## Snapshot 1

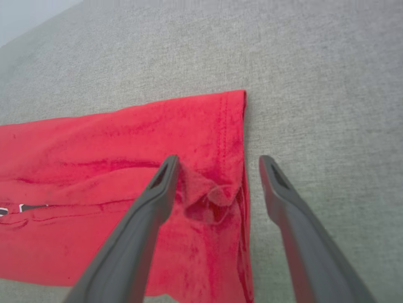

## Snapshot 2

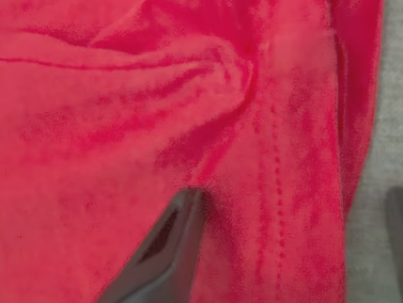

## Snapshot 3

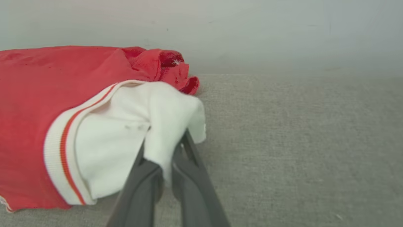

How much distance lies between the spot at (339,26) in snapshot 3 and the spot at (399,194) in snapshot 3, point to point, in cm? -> approximately 25.2 centimeters
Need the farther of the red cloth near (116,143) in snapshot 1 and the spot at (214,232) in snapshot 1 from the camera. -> the red cloth near (116,143) in snapshot 1
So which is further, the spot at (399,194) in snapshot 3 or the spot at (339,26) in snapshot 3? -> the spot at (339,26) in snapshot 3
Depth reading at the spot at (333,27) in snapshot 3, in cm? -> approximately 35.2 centimeters
